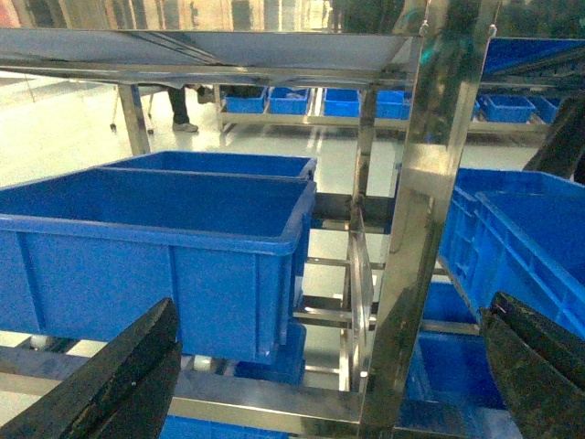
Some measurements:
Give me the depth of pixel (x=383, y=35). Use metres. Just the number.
0.21
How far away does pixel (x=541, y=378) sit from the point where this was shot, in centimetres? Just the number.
8
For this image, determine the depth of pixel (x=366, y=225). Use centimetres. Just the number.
109
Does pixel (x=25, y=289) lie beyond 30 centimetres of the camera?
Yes
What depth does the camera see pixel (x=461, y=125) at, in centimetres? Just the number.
23
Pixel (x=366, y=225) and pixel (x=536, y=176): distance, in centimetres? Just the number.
47
